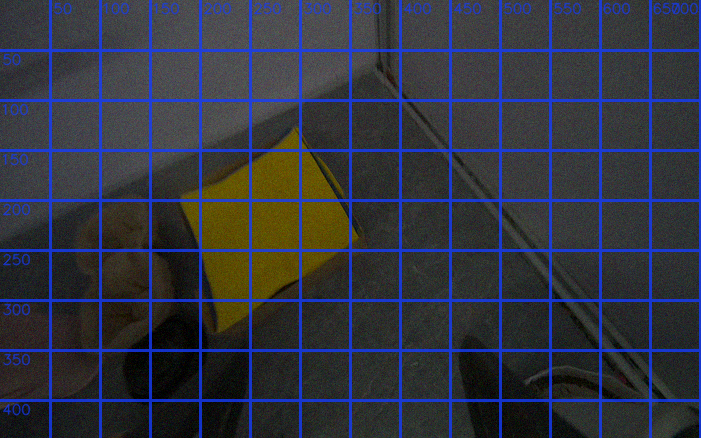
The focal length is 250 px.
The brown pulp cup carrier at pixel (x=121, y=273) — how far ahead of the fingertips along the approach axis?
~0.194 m
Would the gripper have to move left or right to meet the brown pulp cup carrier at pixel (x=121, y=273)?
left
